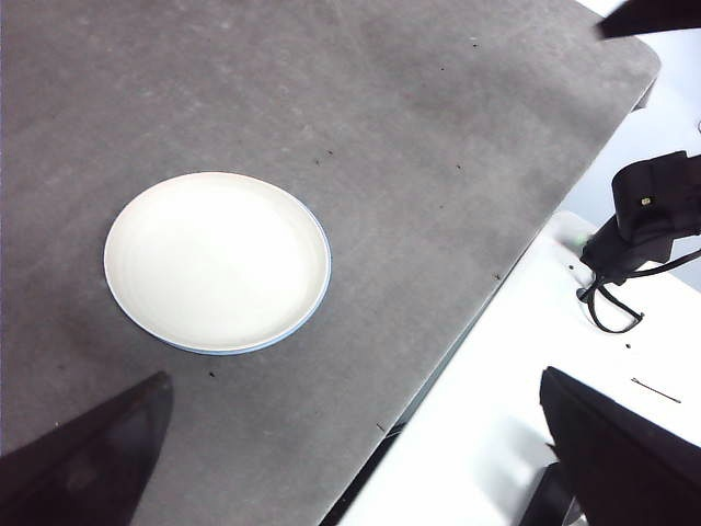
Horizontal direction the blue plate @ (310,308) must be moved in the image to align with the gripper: right.
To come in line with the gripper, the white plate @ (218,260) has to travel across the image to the right.
